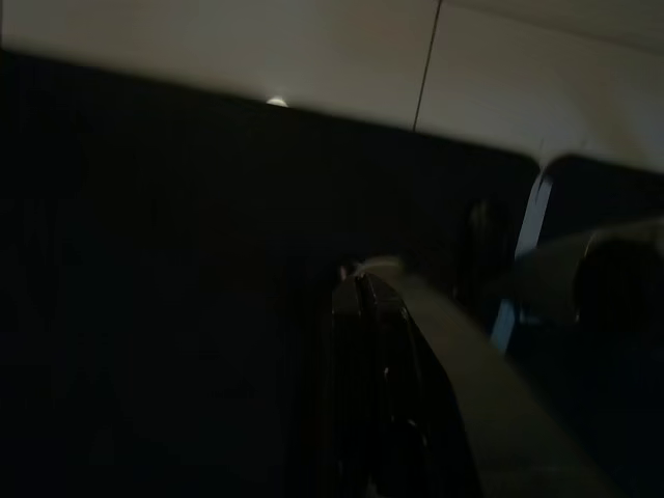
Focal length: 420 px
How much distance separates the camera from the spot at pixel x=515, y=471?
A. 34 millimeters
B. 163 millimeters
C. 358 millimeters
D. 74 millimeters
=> D
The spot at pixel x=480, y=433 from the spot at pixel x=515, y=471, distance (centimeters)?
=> 0.8 centimeters
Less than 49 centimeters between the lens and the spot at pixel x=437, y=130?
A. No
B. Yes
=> A
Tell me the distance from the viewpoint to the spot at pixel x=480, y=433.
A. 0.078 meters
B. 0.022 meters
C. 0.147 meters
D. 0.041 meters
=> A
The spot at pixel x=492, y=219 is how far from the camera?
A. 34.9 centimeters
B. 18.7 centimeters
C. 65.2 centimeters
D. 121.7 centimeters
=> C
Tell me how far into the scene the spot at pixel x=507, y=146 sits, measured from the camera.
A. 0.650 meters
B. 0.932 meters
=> A
